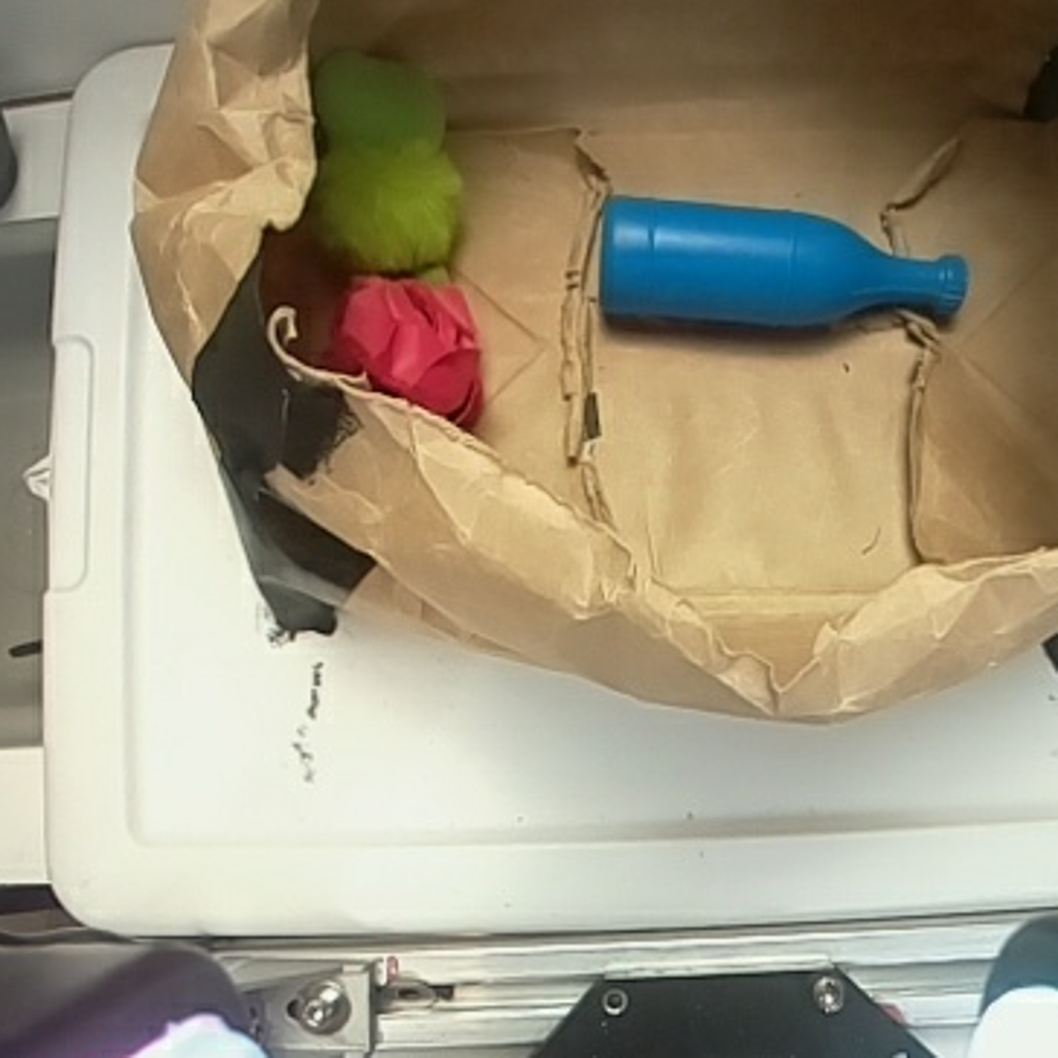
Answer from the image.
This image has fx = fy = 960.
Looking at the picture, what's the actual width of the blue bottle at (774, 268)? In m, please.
The true width of the blue bottle at (774, 268) is 0.032m.
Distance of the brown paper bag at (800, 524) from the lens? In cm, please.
From the viewpoint of this photo, the brown paper bag at (800, 524) is 29.3cm away.
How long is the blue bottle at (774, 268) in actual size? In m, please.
Taking its longest dimension, the blue bottle at (774, 268) measures about 0.108m.
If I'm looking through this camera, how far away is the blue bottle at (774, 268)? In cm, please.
The blue bottle at (774, 268) lies at roughly 27.5cm from the camera.
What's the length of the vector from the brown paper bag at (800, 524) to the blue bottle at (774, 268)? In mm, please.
The distance of the brown paper bag at (800, 524) from the blue bottle at (774, 268) is about 75mm.
